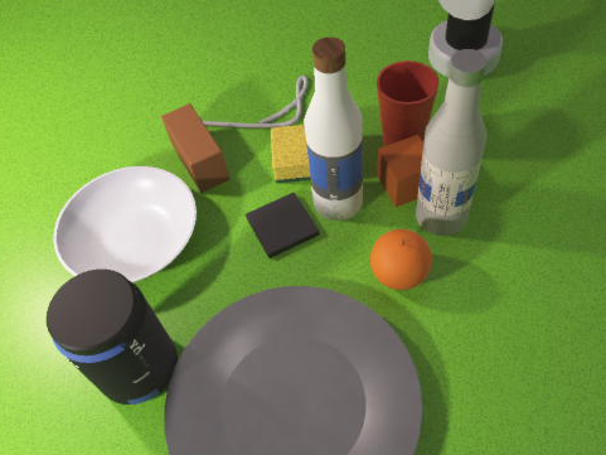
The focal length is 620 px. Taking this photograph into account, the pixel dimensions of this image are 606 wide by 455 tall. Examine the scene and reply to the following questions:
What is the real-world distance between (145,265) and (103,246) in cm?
6.2

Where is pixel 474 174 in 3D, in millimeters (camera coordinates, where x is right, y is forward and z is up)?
(175, 630, 54)

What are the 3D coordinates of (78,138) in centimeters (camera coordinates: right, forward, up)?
(-30.6, 84.6, 12.2)

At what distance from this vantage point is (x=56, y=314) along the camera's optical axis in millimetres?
536

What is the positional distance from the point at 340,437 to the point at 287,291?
0.162 meters

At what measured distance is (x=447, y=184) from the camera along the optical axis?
63.2 centimetres

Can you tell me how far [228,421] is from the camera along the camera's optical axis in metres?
0.605

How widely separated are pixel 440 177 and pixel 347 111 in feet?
0.383

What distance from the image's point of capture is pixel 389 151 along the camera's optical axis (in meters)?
0.719

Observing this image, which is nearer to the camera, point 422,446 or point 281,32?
point 422,446

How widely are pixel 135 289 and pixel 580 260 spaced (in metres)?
0.472

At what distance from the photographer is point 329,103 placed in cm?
59.6

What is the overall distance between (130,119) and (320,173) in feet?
1.094

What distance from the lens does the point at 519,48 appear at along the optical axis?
87.3cm

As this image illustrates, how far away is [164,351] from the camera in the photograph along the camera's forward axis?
0.602 meters

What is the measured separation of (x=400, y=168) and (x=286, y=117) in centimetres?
20.3

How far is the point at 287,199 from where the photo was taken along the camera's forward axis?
745 millimetres

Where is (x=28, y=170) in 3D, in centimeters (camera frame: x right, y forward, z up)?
(-36.3, 82.0, 7.5)

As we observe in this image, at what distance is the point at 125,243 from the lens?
73.6 cm
